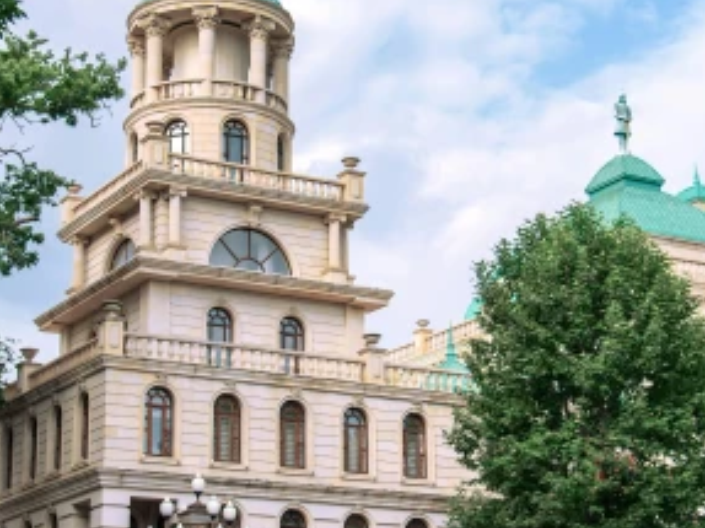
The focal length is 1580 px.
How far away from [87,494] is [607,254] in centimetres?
1400

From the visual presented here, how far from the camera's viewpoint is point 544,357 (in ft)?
108

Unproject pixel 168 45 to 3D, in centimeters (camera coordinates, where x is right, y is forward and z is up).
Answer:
(-536, 4588, 634)

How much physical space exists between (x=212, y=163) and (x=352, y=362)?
650cm

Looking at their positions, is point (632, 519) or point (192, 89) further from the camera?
point (192, 89)

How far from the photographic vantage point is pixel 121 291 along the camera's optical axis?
42.1 m

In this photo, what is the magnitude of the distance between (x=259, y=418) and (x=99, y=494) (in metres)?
4.78

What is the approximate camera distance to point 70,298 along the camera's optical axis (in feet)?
145

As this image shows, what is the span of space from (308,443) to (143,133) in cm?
1013

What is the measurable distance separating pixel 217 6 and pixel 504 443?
16978 millimetres

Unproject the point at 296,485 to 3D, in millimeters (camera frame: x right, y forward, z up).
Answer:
(-1443, 40162, -5627)

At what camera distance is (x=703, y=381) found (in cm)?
3348

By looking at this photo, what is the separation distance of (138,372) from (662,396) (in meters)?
13.0

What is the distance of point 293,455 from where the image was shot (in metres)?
41.0

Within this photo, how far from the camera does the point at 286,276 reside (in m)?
42.7

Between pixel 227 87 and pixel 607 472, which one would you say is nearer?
pixel 607 472

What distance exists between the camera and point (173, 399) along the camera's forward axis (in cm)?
3938

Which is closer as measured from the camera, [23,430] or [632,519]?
[632,519]

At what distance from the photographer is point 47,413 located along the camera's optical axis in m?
42.3

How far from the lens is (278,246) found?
142ft

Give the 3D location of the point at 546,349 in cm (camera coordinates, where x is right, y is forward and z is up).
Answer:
(409, 3349, -182)
